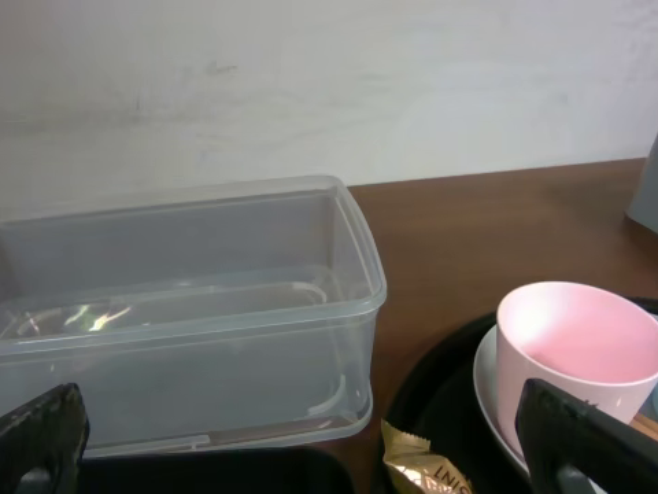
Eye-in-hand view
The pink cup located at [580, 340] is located 22 cm from the end effector's fingertips.
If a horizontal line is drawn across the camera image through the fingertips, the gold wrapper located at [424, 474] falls below it.
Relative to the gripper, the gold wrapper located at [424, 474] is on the right.
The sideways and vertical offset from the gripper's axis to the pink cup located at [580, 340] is 16 cm right and 9 cm down.
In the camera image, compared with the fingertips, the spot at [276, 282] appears higher.
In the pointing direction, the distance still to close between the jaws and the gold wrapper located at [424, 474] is 8 cm.
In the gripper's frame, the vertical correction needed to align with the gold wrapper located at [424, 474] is 13 cm down.
